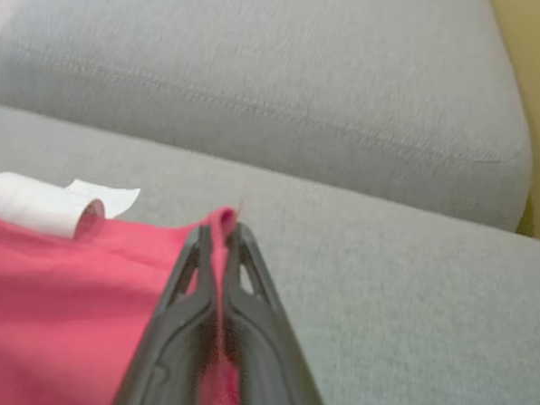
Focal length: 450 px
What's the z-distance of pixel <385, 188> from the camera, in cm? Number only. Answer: 40.4
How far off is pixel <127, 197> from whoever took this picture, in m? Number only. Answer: 0.245
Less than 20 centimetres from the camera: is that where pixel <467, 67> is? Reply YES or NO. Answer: NO
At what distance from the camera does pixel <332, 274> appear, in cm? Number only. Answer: 23.4
